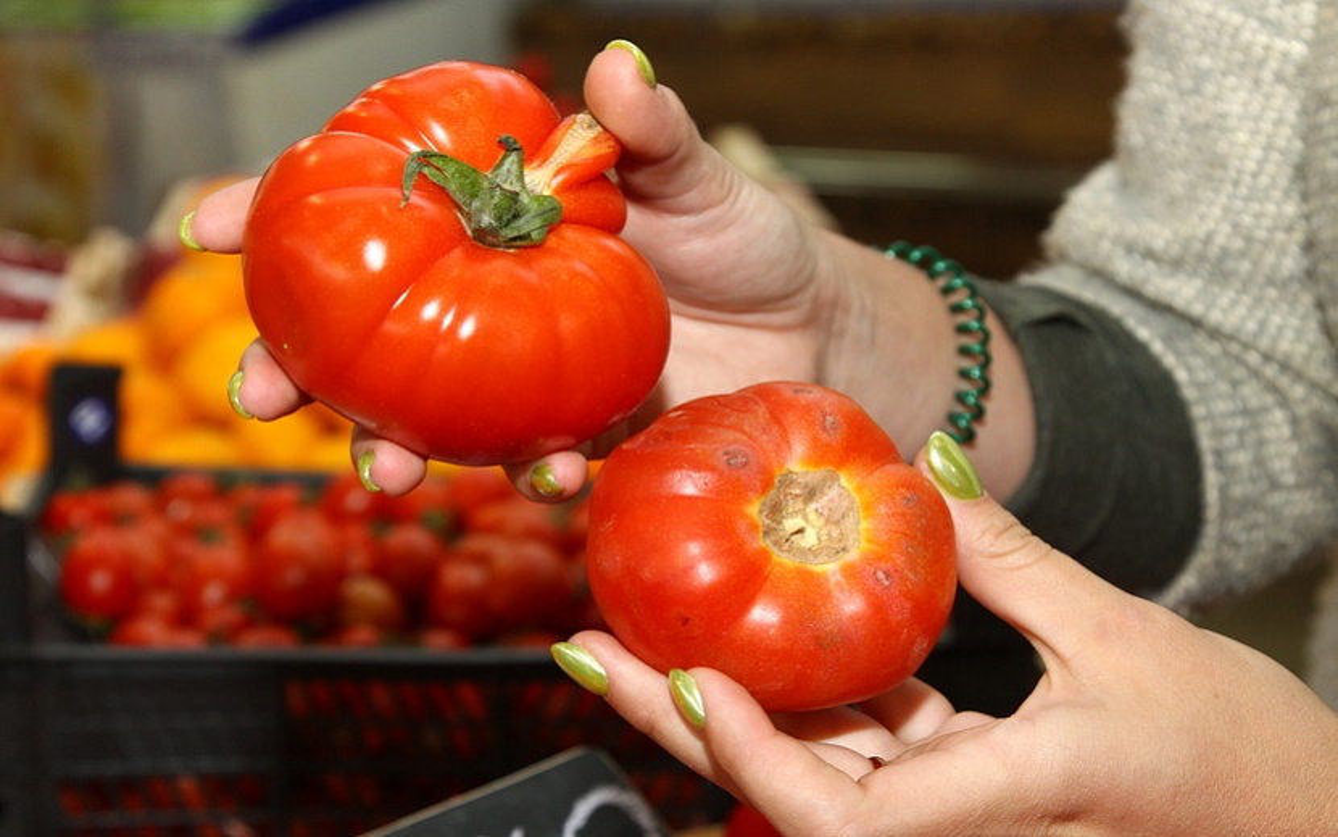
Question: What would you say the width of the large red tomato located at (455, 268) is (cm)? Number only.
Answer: 11.0

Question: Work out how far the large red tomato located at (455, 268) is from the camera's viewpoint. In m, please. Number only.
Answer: 0.545

